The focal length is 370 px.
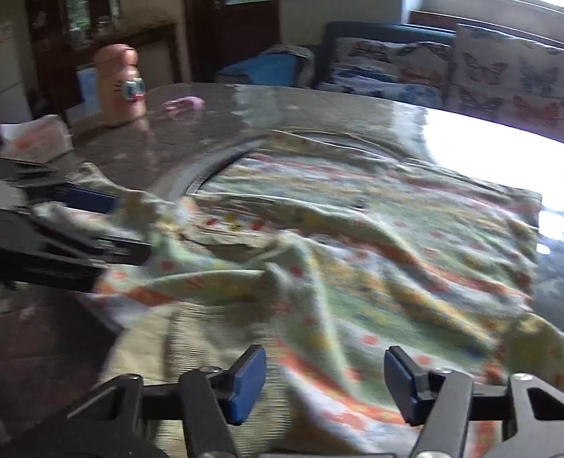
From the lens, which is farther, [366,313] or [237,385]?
[366,313]

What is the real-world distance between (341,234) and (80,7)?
485.0 centimetres

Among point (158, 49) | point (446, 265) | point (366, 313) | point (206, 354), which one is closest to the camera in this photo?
point (206, 354)

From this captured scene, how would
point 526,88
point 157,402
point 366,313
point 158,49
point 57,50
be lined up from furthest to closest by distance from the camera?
point 57,50 > point 158,49 > point 526,88 > point 366,313 > point 157,402

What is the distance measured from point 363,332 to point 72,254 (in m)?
0.179

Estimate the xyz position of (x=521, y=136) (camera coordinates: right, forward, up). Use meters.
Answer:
(0.364, 0.470, 0.154)

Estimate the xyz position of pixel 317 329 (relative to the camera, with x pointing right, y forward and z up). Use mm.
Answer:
(19, 201, -57)

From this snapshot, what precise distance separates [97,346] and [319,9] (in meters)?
2.198

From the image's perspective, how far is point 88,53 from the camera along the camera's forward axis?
2.228m

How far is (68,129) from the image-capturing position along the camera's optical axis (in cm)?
67.0

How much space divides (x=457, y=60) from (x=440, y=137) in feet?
4.450

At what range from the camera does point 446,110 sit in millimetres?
1550

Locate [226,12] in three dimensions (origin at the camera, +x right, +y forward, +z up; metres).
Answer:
(-0.471, 2.476, 1.685)

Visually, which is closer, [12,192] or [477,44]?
[12,192]

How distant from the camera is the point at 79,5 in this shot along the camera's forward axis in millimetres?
3348

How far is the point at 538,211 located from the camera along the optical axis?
28.2 centimetres

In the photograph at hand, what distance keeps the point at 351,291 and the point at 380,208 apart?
11.3 centimetres

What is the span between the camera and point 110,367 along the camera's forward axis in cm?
17.0

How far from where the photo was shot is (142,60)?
277.3 centimetres

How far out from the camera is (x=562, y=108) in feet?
4.067

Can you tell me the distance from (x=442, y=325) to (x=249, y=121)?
430 millimetres

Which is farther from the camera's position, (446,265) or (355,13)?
(355,13)

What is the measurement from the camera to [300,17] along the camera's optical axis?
1979 mm
